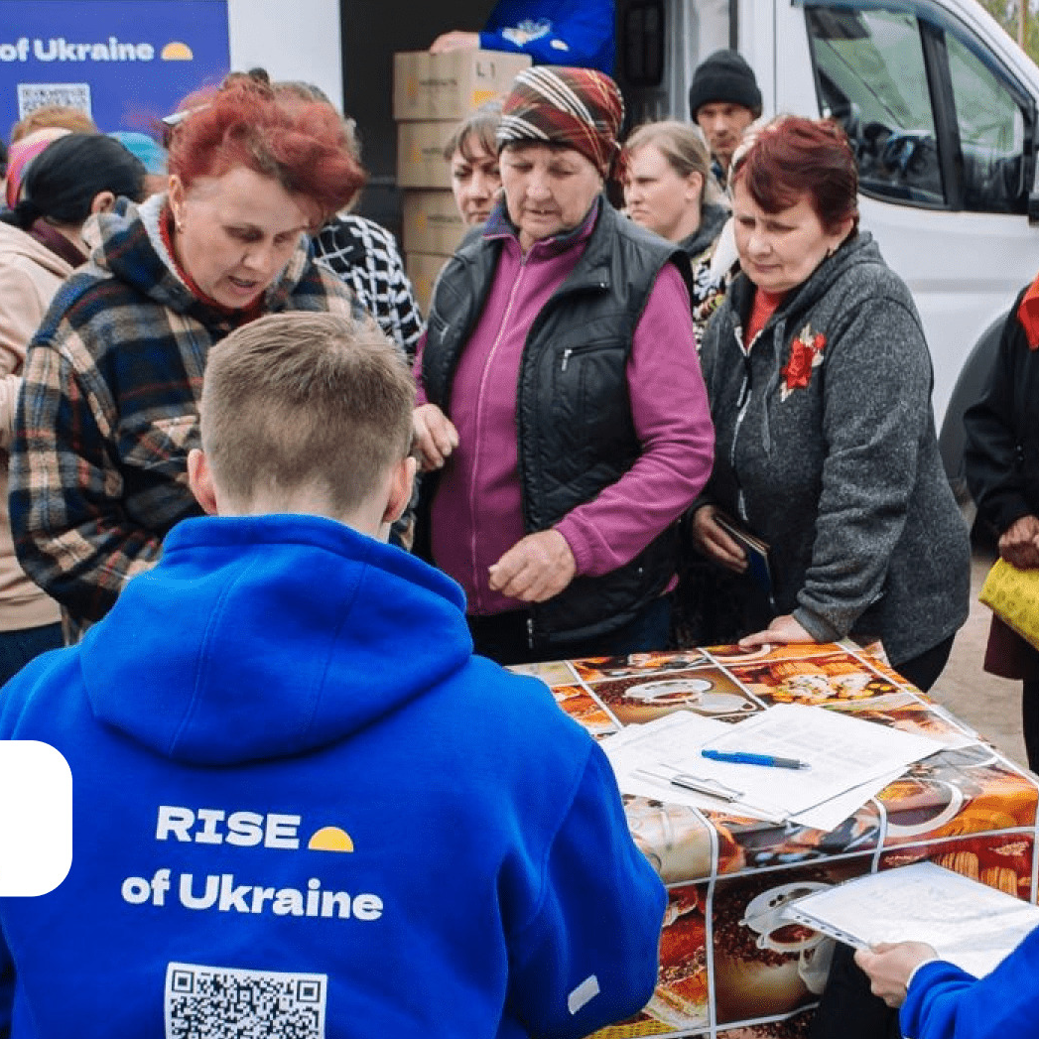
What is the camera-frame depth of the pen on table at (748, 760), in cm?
220.7
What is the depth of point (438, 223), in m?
6.027
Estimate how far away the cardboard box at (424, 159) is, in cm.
607.4
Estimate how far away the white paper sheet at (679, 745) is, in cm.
224.0
